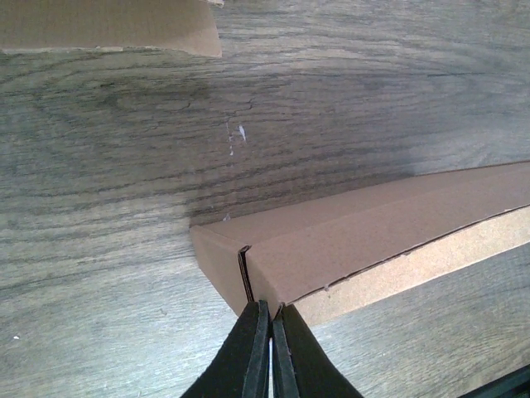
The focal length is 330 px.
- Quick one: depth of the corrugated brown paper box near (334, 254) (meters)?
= 0.118
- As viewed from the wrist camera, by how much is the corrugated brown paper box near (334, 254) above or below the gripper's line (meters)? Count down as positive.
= -0.004
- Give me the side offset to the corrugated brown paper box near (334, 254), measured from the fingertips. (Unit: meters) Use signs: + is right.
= 0.023
